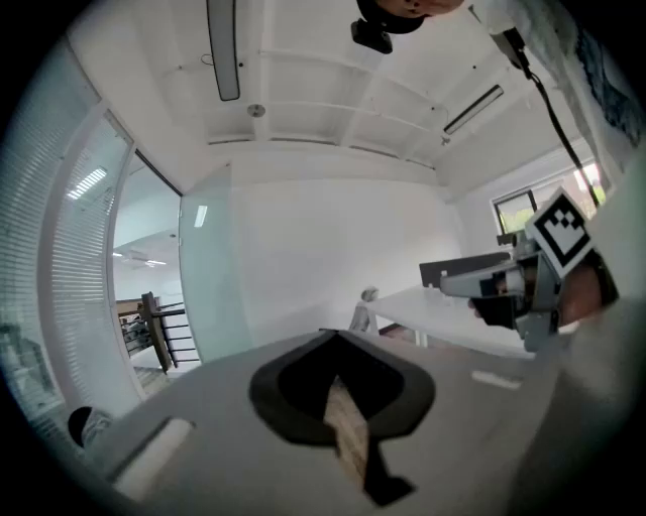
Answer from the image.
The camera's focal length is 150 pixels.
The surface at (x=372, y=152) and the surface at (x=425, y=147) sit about 136 cm from each other.
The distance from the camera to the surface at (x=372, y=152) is 255 cm.
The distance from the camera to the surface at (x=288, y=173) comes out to 206 cm.
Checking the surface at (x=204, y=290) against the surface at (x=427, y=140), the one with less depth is the surface at (x=204, y=290).
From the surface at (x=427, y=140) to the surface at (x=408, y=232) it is 217 cm.
